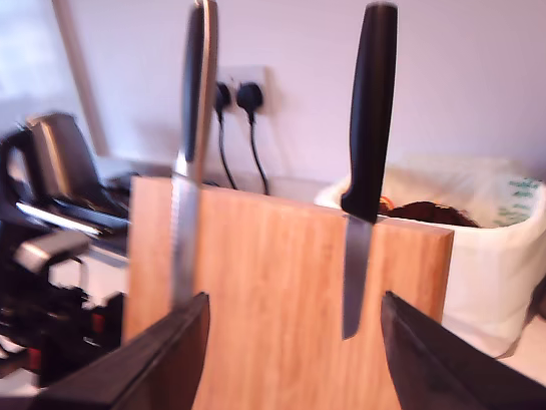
Find out if the spot at x=540, y=389 is farther than 0.04 m from the camera
Yep.

So how far away from us is the spot at x=65, y=195 in this picture?
1.003 m.

How distant is the spot at x=108, y=73 from the spot at x=540, y=389?
1.118 m.

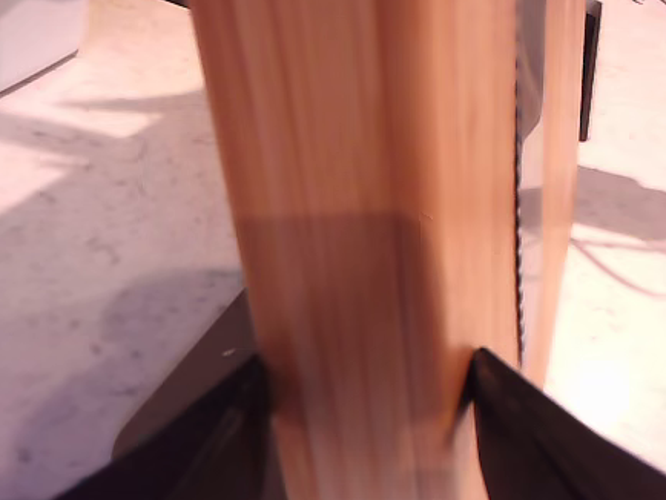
Find out if the spot at x=37, y=149 is farther than 0.7 m from the camera
Nope.

So how far away from us is the spot at x=234, y=421 in this picture?
0.105 m.

How distant is the spot at x=148, y=315 from the spot at x=408, y=152?
0.191 m.

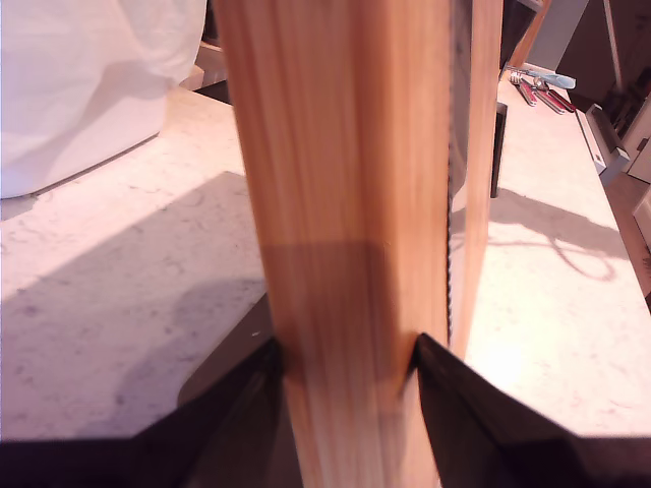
Find out if the spot at x=114, y=53 is farther than 0.2 m from the camera
Yep.

So how far away from us is the spot at x=66, y=229 in this picture?
0.290 m.

How distant is the spot at x=42, y=230 from the spot at x=582, y=202?
0.514 m.

